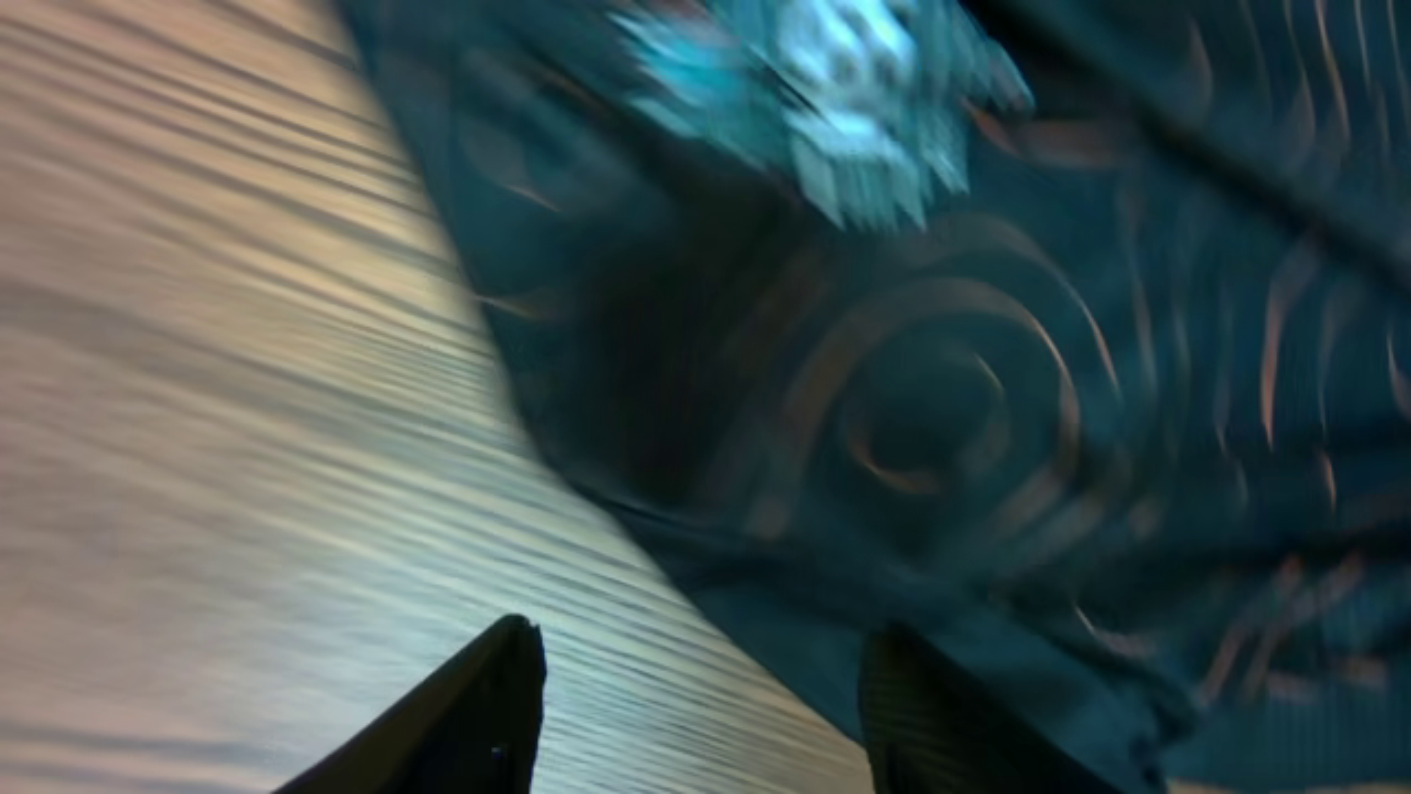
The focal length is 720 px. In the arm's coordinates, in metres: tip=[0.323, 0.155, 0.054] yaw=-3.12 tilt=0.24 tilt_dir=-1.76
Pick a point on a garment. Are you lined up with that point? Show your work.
Garment: at (1017, 428)
Going straight down, the gripper lands at: (684, 494)
Gap right in the picture ≈ 0.073 m
Gap up in the picture ≈ 0.014 m
Picture right, in the arm's axes = (cos(yaw), sin(yaw)) = (cos(-3.12), sin(-3.12)) = (-1.000, -0.022)
Picture up, in the arm's axes = (-sin(yaw), cos(yaw)) = (0.022, -1.000)
Move = gap right × picture right + gap up × picture up = 0.073 × (-1.000, -0.022) + 0.014 × (0.022, -1.000) = (-0.073, -0.016) m
New position = tip + move = (0.323, 0.155) + (-0.073, -0.016) = (0.250, 0.139) m
Distance to move = √((-0.073)² + (-0.016)²) = 0.075 m
Lined up (within 0.02 m)? 0.075 ≥ 0.02, so no
